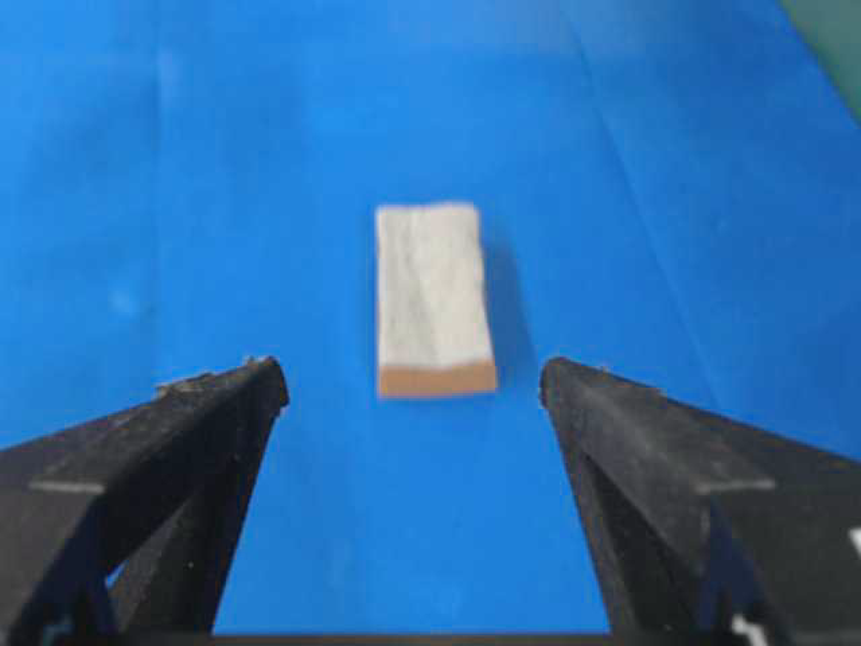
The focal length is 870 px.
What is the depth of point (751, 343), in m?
0.44
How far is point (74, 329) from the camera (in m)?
0.46
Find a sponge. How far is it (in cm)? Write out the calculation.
Pixel: (435, 353)
Endpoints: (378, 300), (483, 298)
Apparent span = √((483 − 378)² + (300 − 298)²) = 105 px
Actual span ≈ 5.2 cm
Depth = focal length × actual span ÷ apparent span = 870 × 5.2 ÷ 105 = 43.1 cm
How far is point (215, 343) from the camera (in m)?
0.45
